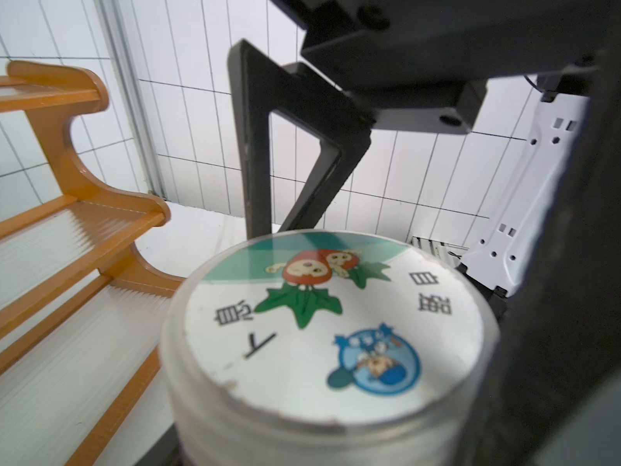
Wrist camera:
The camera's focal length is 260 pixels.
- the surface at (28,85) / the back wall near (115,165) distance: 46.6 centimeters.
- camera range to the back wall near (115,165): 69.1 centimeters.
- camera range to the surface at (74,176): 34.5 centimeters.
- the surface at (551,153) depth: 24.1 centimeters.
- the surface at (66,333)-to-surface at (197,115) depth gap: 26.5 centimeters.
- the surface at (433,167) distance from lens: 56.3 centimeters.
- the surface at (483,210) depth from viewpoint: 57.8 centimeters.
- the surface at (28,85) distance to camera: 27.6 centimeters.
